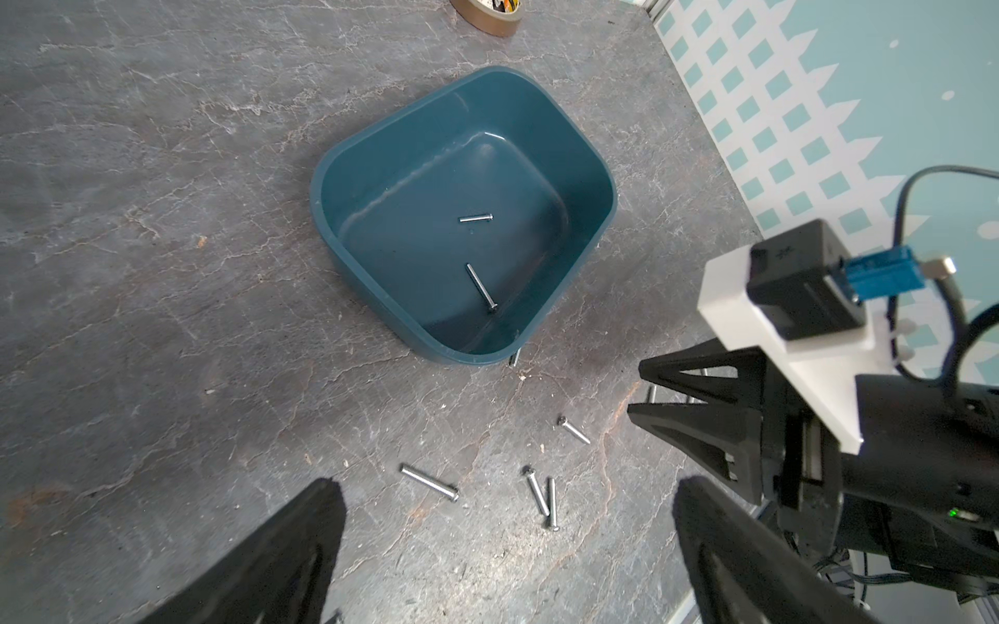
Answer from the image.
Input: The screw at pixel (528, 471), left or right of the fingertips, and how much in millimeters? No need to be exact. Reply in plain English.
Output: About 20 mm right, I think.
Input: How far is the screw at pixel (528, 471) in front of your fingers, counting only the gripper's forward direction in millimeters? No need to be exact. Reply in plain English.
Output: It's 121 mm.
